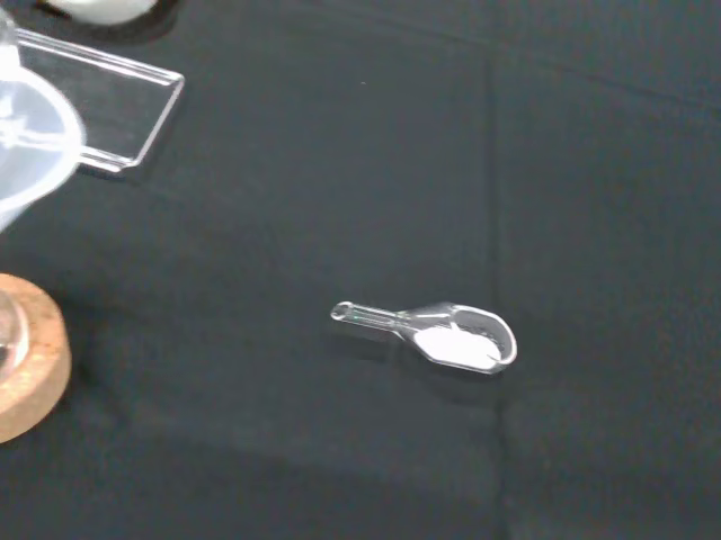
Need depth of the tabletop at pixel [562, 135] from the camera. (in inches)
Around 21.7 inches

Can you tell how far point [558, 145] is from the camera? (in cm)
Around 54.2 centimeters

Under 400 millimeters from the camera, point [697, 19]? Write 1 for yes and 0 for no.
0

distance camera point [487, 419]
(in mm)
Around 378 millimeters

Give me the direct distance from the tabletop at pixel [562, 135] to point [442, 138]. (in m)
Around 0.107 meters

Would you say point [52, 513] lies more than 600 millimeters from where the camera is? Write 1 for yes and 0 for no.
0

